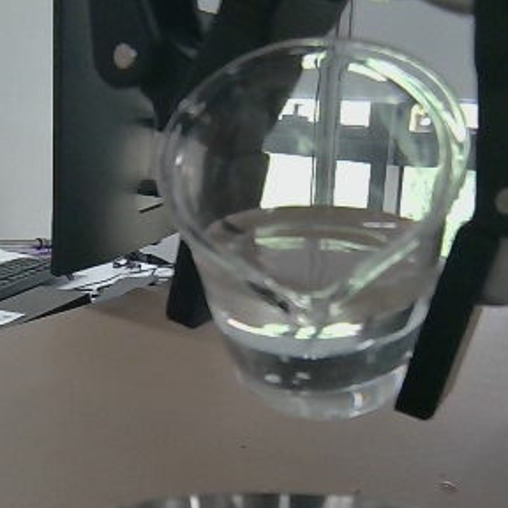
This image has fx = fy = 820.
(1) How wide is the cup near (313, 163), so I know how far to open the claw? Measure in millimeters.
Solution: About 54mm across.
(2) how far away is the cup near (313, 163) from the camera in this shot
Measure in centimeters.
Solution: 14.8cm.
